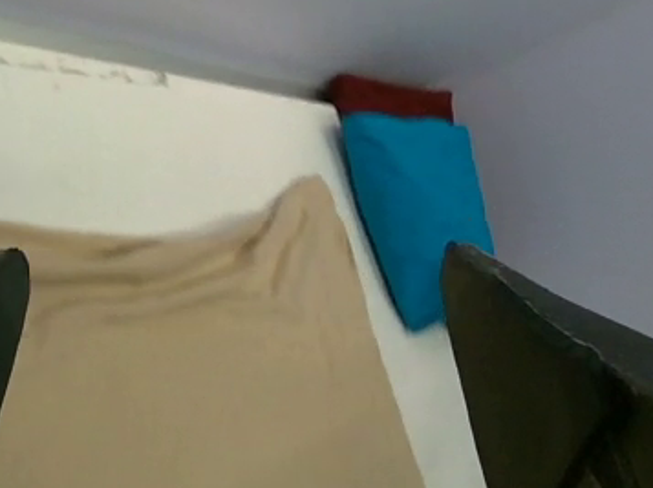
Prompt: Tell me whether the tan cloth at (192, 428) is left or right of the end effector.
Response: left

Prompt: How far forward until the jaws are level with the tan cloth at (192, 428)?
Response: 8.1 centimeters

